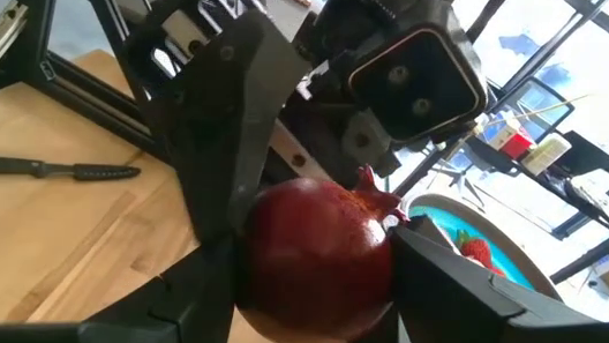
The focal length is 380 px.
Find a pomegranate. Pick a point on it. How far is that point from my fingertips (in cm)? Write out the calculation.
Where the fingertips would meet: at (319, 241), depth: about 10.9 cm
Pomegranate: at (315, 263), depth: about 8.6 cm
Ahead = object depth - fingertip depth = 8.6 - 10.9 = -2.3 cm
Right of the fingertips: about -0.3 cm
Down from the fingertips: about 0.1 cm
Total distance = sqrt(ahead^2 + right^2 + down^2) = sqrt((-2.3)^2 + (-0.3)^2 + 0.1^2) = 2.3 cm
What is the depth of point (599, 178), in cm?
327.0
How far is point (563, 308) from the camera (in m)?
0.062
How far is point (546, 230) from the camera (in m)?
3.694
